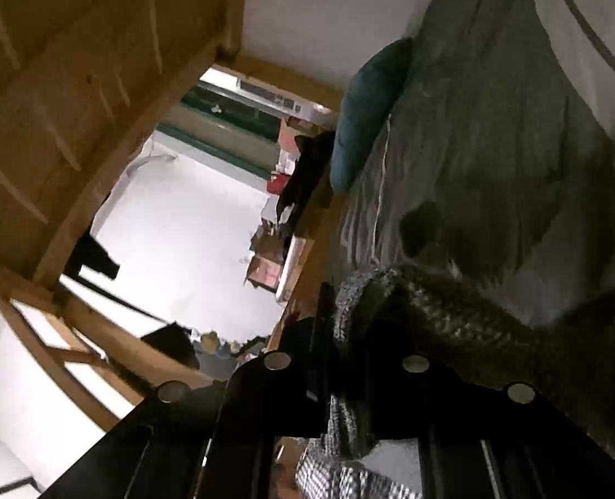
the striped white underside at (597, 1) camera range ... 159 mm
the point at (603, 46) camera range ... 169 mm
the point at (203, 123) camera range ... 2139 mm
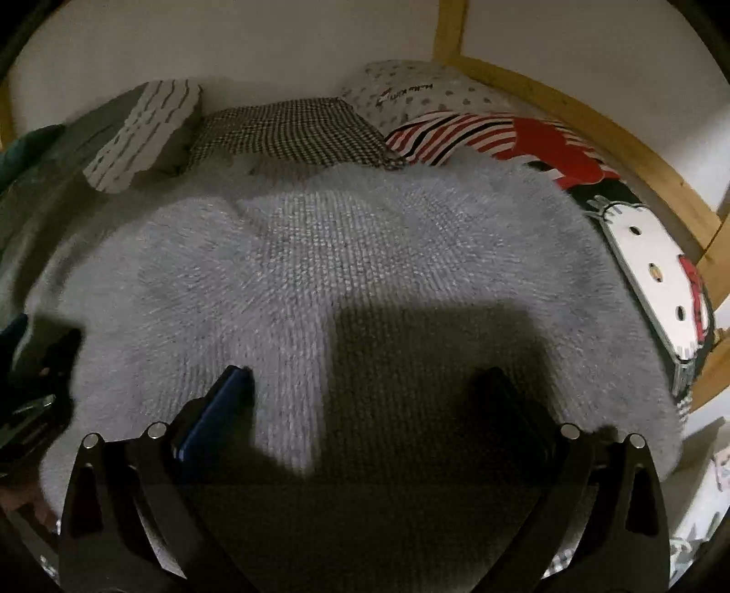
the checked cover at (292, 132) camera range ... 577 mm
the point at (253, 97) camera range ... 753 mm
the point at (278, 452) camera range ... 83 mm
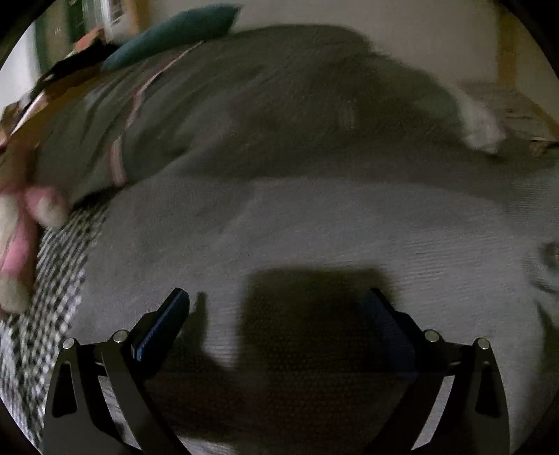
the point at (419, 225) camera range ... 129 mm
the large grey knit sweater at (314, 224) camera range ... 129 mm
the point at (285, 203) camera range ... 134 mm
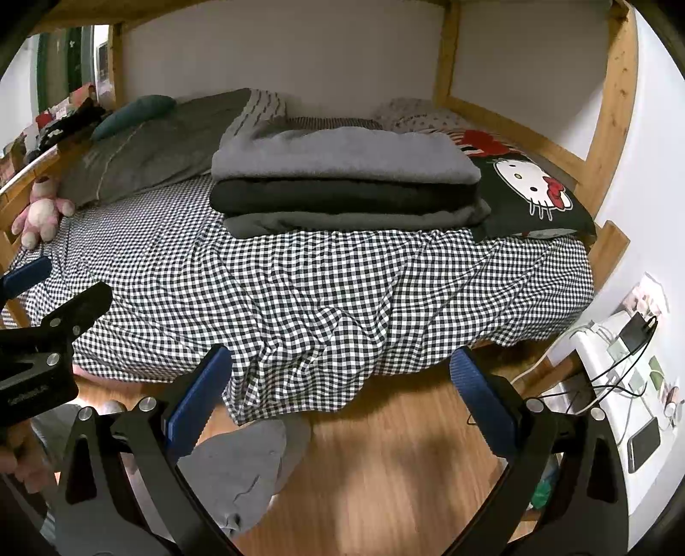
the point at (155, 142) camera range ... 686 mm
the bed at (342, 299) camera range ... 413 mm
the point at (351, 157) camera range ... 445 mm
